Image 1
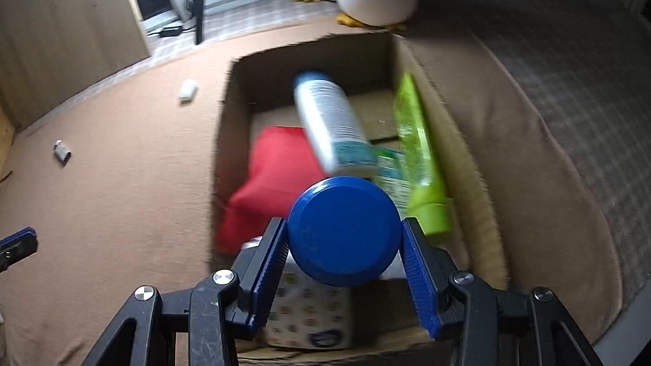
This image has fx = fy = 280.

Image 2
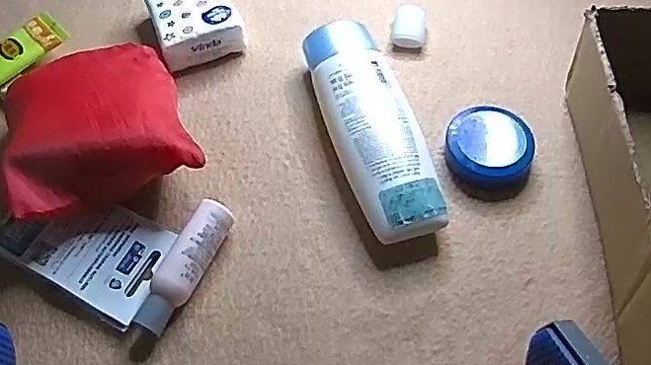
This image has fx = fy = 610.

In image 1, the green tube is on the right.
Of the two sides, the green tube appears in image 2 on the left.
